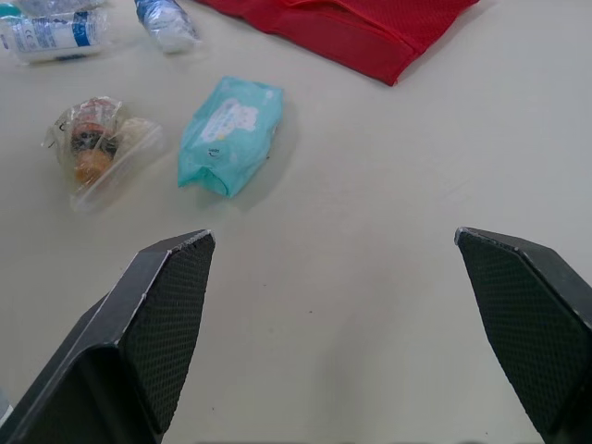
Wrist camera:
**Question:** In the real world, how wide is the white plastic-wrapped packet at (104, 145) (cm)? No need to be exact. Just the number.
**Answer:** 7

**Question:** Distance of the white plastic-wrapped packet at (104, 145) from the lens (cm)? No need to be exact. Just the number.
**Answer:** 22

